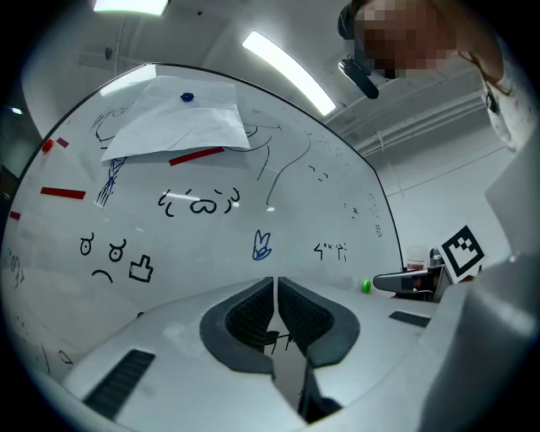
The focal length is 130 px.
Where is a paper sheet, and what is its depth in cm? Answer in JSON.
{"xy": [184, 129], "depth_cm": 15.6}
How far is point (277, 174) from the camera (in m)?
0.21
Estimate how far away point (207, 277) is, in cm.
11.4
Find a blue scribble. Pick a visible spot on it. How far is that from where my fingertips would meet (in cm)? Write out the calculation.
Where the fingertips would meet: pixel (280, 274), depth: about 11.0 cm
Blue scribble: pixel (261, 251), depth: about 15.1 cm
Forward = object depth - fingertip depth = 15.1 - 11.0 = 4.1 cm
Right of the fingertips: about -1.9 cm
Down from the fingertips: about -1.0 cm
Distance = sqrt(forward^2 + right^2 + down^2) = sqrt(4.1^2 + (-1.9)^2 + (-1.0)^2) = 4.6 cm
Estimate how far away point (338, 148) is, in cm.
41.5
